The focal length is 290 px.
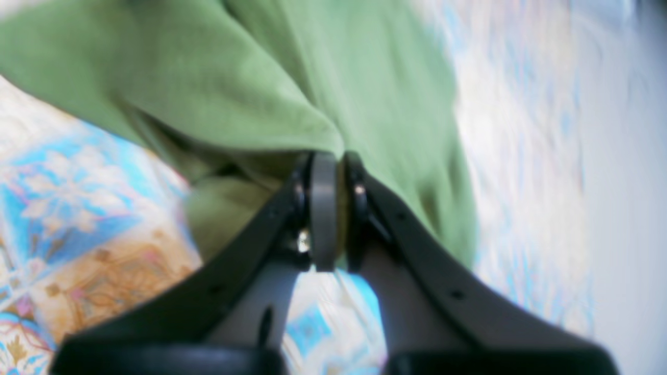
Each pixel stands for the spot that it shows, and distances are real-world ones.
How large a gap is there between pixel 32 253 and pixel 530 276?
0.394 meters

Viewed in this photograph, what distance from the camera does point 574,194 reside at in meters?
0.319

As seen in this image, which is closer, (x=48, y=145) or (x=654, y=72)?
(x=48, y=145)

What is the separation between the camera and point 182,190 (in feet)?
0.642

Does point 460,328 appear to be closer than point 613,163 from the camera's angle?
Yes

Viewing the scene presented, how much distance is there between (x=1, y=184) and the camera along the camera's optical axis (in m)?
0.178

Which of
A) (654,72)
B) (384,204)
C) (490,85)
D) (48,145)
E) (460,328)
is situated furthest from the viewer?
(654,72)

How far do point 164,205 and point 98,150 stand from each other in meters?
0.058

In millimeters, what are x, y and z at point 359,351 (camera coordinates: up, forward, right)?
(-125, 219, 20)

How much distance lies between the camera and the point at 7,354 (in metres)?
0.163

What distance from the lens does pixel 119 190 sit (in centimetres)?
19.4

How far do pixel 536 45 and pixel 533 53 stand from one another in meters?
0.019

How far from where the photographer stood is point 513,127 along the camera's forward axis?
0.324 meters

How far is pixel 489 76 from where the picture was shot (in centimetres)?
33.7

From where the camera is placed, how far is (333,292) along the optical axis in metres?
0.224

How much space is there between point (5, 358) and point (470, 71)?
0.457 m

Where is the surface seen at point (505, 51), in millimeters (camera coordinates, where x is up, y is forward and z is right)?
(173, 358, 216)
